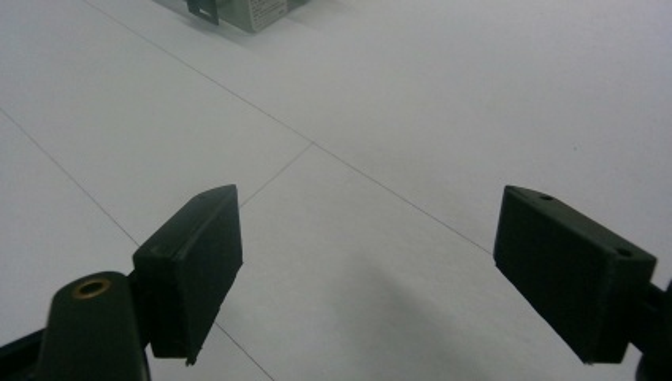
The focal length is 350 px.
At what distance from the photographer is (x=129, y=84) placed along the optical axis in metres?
0.207

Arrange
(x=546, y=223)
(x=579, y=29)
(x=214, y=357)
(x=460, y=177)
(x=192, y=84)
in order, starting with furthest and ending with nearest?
(x=579, y=29), (x=192, y=84), (x=460, y=177), (x=214, y=357), (x=546, y=223)

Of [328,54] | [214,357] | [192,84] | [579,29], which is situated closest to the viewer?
[214,357]

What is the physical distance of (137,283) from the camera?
65 millimetres

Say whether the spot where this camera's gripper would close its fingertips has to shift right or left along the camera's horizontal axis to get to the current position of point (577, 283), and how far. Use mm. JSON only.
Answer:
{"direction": "right", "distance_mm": 42}

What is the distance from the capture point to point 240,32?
0.241 meters

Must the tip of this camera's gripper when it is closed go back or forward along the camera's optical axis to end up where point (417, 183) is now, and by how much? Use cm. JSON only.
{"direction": "forward", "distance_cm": 5.9}

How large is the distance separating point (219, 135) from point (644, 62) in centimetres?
28.4

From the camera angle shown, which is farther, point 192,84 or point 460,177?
point 192,84

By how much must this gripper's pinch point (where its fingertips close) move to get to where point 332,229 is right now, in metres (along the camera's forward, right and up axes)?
(0.043, -0.010, -0.011)

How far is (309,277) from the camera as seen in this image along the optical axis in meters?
0.143

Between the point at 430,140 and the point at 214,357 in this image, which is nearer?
the point at 214,357

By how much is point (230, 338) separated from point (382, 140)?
0.120 metres

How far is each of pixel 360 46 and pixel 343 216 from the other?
0.134 m

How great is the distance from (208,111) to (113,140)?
0.168ft

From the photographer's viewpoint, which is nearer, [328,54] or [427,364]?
[427,364]

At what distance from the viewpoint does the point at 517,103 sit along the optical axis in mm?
207

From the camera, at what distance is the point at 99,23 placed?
245 mm

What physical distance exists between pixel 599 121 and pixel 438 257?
14.0 cm

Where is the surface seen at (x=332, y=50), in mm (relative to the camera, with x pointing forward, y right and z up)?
(232, -2, 94)

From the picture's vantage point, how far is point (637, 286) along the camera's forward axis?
65 millimetres

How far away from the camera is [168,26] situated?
0.244 meters

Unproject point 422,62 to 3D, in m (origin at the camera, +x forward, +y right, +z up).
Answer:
(0.227, 0.057, 0.084)

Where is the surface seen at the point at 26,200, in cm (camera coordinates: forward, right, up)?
(16.0, -14.5, -0.5)

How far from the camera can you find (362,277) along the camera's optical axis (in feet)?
0.471

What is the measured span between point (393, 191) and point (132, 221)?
0.400 feet

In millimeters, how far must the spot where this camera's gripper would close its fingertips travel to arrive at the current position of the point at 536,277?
52
